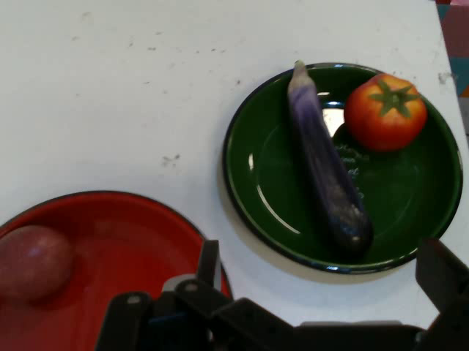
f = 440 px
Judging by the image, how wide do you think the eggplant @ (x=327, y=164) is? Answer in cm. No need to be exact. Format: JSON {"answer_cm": 3}
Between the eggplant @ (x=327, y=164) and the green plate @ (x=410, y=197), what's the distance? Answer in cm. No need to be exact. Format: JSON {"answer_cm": 10}
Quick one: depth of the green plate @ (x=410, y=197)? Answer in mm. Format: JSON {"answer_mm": 436}
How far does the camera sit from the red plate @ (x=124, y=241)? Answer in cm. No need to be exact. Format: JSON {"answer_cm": 42}
